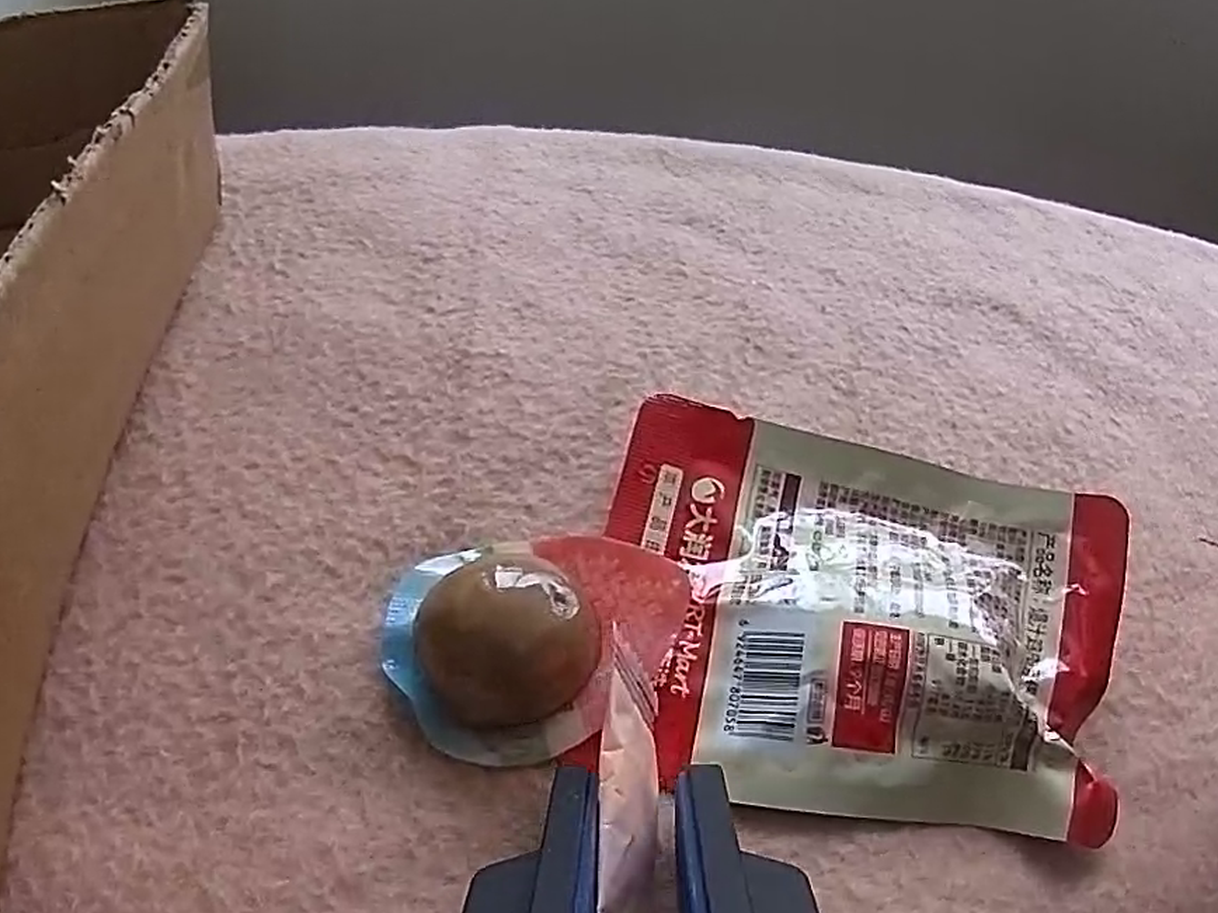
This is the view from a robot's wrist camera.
Question: How far should the jaws open to grab the round brown sweet?
Answer: around 27 mm

Question: depth from camera for the cardboard box @ [65, 126]
Answer: around 176 mm

